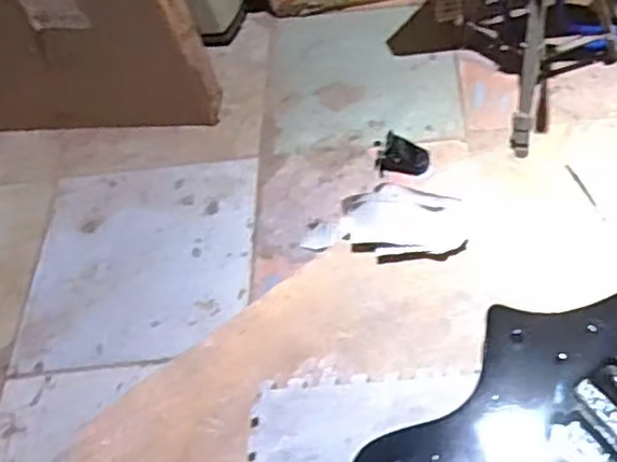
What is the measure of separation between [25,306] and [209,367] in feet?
2.217

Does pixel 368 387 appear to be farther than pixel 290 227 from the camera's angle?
No

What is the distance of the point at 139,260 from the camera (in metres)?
1.256

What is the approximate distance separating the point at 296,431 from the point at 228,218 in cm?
69.7

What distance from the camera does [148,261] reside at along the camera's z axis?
1255 millimetres

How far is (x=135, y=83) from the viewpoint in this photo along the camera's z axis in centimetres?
134.1

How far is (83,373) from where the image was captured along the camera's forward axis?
1.187m

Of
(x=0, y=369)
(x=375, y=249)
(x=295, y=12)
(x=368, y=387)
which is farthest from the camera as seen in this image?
(x=295, y=12)

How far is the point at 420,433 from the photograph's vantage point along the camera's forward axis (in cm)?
57.3

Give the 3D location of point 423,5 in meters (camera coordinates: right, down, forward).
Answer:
(0.246, -0.480, 1.425)

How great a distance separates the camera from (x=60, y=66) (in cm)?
137.2

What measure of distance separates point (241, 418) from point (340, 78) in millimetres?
902

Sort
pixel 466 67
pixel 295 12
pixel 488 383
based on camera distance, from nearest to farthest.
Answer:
pixel 488 383, pixel 466 67, pixel 295 12

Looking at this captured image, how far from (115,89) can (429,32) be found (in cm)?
63.2

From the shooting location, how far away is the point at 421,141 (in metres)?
1.296

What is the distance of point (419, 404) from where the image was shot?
629mm

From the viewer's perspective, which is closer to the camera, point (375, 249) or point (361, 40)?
point (375, 249)

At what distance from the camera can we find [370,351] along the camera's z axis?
67.3cm

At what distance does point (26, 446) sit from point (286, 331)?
2.087 feet

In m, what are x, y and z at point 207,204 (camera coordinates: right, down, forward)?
(-0.180, -0.051, 1.308)

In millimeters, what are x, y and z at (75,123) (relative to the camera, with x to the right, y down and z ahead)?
(-449, -215, 1438)

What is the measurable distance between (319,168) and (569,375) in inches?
31.20

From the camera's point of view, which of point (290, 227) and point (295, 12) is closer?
point (290, 227)
